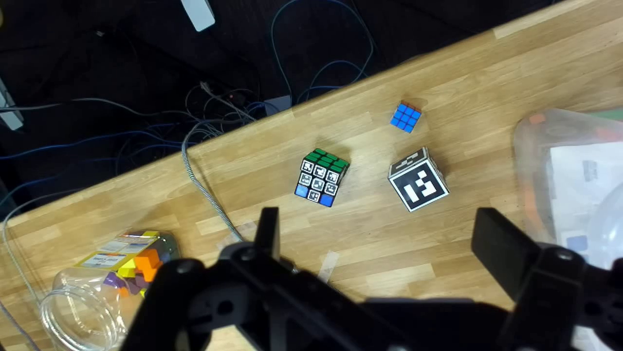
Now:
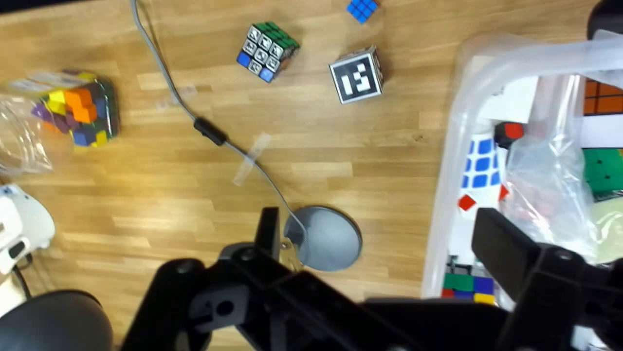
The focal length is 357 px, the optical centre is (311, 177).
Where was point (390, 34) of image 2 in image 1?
[437, 134]
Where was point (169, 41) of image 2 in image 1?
[222, 185]
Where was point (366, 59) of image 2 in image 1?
[425, 165]
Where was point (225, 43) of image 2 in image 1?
[276, 175]
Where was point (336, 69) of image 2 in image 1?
[396, 180]
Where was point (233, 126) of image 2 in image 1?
[298, 251]
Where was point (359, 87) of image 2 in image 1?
[424, 192]
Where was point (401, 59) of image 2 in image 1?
[455, 153]
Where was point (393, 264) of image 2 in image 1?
out of view
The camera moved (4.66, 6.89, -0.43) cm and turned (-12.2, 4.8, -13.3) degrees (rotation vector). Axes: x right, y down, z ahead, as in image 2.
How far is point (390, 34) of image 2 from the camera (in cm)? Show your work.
Same point in image 1: (437, 134)
Lens distortion: small
Without the rotation = (437, 134) rotated by (12.2, -4.8, 13.3) degrees = (424, 84)
Shift in y = 84 - 34 = 50 px
Pixels from centre = 84 - 177 = -93 px
Depth = (focal length * move down - pixels from centre * move ahead) / shift = (357 * 6.89 - (-93) * (-0.43)) / 50 = (2459.73 - 39.99) / 50 = 2419.74 / 50 = 48.4 cm
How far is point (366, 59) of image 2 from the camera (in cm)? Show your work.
Same point in image 1: (425, 165)
Lens distortion: small
Without the rotation = (425, 165) rotated by (12.2, -4.8, 13.3) degrees = (404, 113)
Shift in y = 113 - 59 = 54 px
Pixels from centre = 113 - 177 = -64 px
Depth = (focal length * move down - pixels from centre * move ahead) / shift = (357 * 6.89 - (-64) * (-0.43)) / 54 = (2459.73 - 27.52) / 54 = 2432.21 / 54 = 45.0 cm
